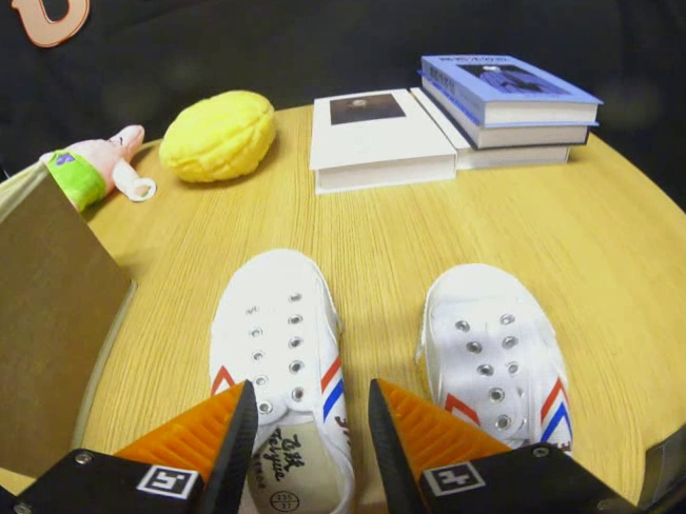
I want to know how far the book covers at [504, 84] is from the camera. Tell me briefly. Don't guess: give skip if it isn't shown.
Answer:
Somewhere near 0.317 metres.
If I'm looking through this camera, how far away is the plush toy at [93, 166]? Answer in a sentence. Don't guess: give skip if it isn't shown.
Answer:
The depth is 0.408 metres.
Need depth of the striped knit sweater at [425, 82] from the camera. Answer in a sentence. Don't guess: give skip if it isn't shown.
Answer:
skip
